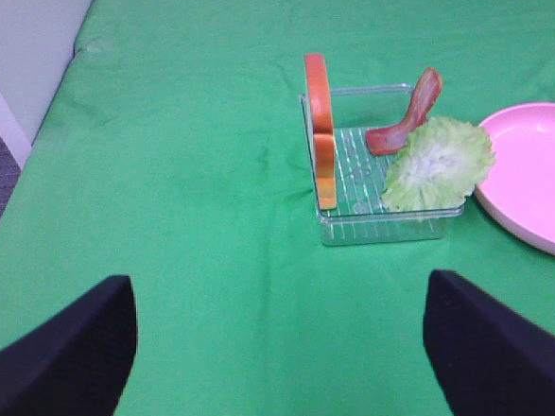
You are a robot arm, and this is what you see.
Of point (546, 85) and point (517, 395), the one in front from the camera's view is point (517, 395).
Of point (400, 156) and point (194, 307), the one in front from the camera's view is point (194, 307).
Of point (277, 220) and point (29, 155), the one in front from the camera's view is point (277, 220).
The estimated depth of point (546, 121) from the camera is 53.9 cm.
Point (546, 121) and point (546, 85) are 10.6 cm apart.
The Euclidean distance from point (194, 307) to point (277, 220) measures 12.1 cm.
